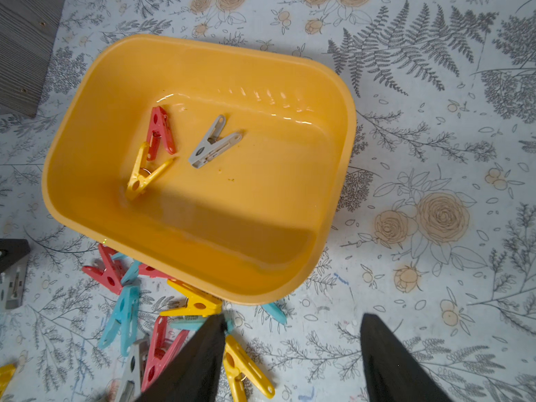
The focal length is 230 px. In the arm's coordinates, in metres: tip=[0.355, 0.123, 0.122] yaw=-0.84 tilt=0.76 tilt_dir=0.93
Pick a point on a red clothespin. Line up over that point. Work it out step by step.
Red clothespin: at (159, 126)
Spot straight below the gripper: (316, 295)
Offset right in the picture ~ -0.163 m
Offset up in the picture ~ 0.154 m
Picture right, in the arm's axes = (cos(yaw), sin(yaw)) = (cos(-0.84), sin(-0.84)) = (0.667, -0.745)
Picture up, in the arm's axes = (-sin(yaw), cos(yaw)) = (0.745, 0.667)
Move = offset right * picture right + offset up * picture up = -0.163 * (0.667, -0.745) + 0.154 * (0.745, 0.667) = (0.006, 0.224) m
Goal = tip + move = (0.355, 0.123) + (0.006, 0.224) = (0.361, 0.347) m
Length of the move = sqrt(0.006**2 + 0.224**2) = 0.224 m
Lined up already (within 0.02 m)? 0.224 >= 0.02, so no
